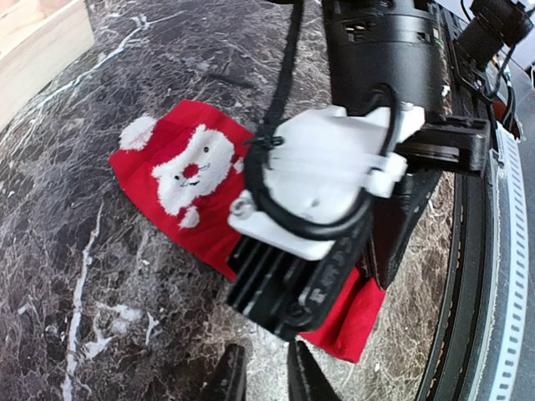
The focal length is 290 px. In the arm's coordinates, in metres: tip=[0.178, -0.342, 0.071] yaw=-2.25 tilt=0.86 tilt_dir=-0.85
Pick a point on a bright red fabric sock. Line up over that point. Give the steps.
Bright red fabric sock: at (177, 164)
Going straight down, the gripper lands at: (243, 340)
Error right in the picture ≈ -0.045 m
Error up in the picture ≈ 0.103 m
Picture right, in the arm's axes = (cos(yaw), sin(yaw)) = (cos(-2.25), sin(-2.25)) = (-0.628, -0.778)
Picture up, in the arm's axes = (-sin(yaw), cos(yaw)) = (0.778, -0.628)
Move = error right · picture right + error up · picture up = -0.045 · (-0.628, -0.778) + 0.103 · (0.778, -0.628) = (0.108, -0.030) m
Goal = tip + move = (0.178, -0.342) + (0.108, -0.030) = (0.286, -0.372) m
Length of the move = √(0.108² + (-0.030)²) = 0.112 m
Lined up before the move (within 0.02 m)? 0.112 ≥ 0.02, so no
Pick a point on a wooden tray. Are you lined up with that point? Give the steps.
Wooden tray: at (45, 33)
Going straight down, the gripper lands at: (243, 340)
Error right in the picture ≈ -0.170 m
Error up in the picture ≈ 0.195 m
Picture right, in the arm's axes = (cos(yaw), sin(yaw)) = (cos(-2.25), sin(-2.25)) = (-0.628, -0.778)
Picture up, in the arm's axes = (-sin(yaw), cos(yaw)) = (0.778, -0.628)
Move = error right · picture right + error up · picture up = -0.170 · (-0.628, -0.778) + 0.195 · (0.778, -0.628) = (0.258, 0.010) m
Goal = tip + move = (0.178, -0.342) + (0.258, 0.010) = (0.436, -0.332) m
Length of the move = √(0.258² + 0.010²) = 0.258 m
Lined up (within 0.02 m)? 0.258 ≥ 0.02, so no
